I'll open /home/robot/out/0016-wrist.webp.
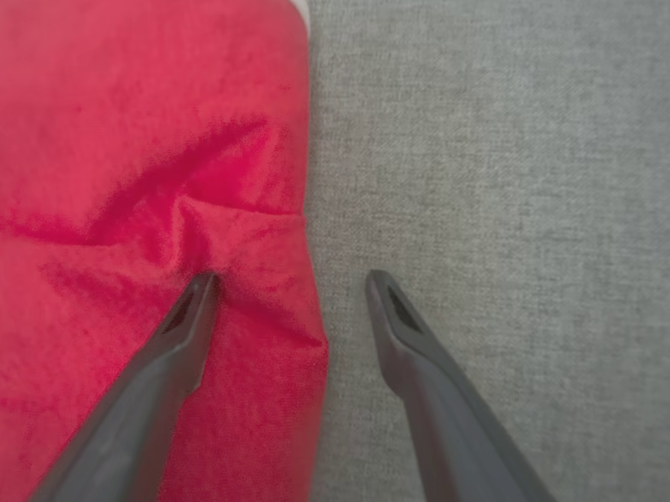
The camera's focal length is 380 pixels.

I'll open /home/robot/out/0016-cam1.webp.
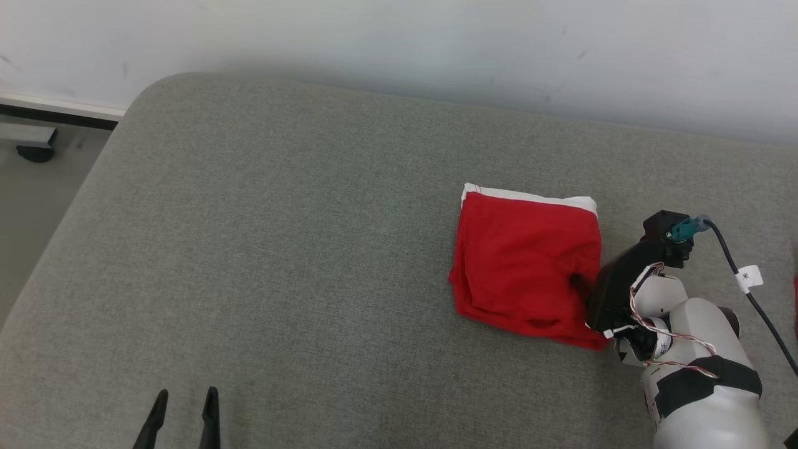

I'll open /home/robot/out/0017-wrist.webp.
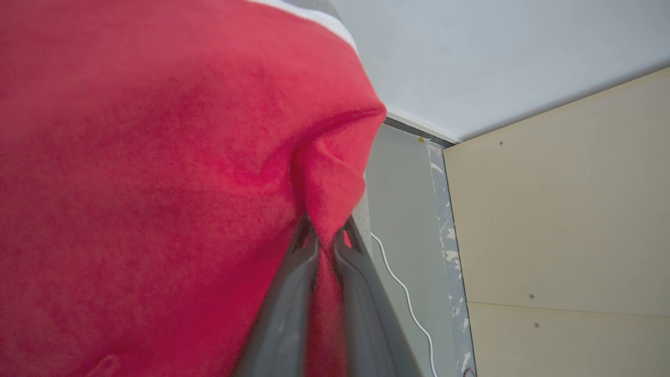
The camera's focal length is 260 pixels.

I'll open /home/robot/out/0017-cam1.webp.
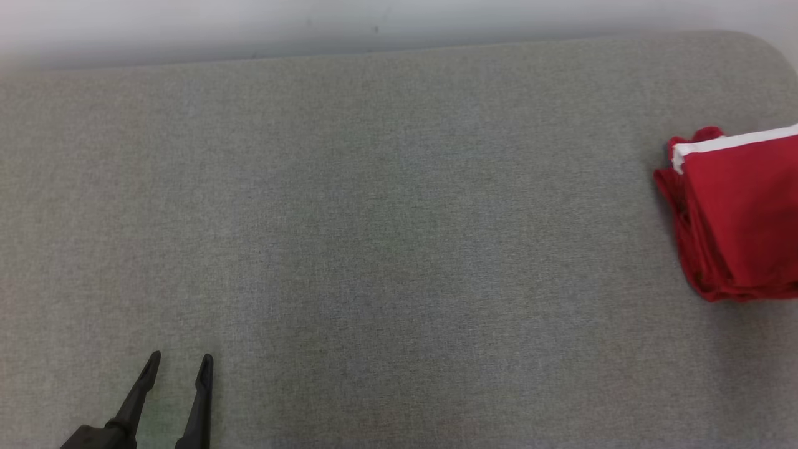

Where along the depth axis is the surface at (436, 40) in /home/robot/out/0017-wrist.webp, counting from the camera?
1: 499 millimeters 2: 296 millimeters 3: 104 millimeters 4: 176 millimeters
1
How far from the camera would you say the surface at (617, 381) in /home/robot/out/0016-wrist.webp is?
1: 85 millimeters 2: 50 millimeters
1
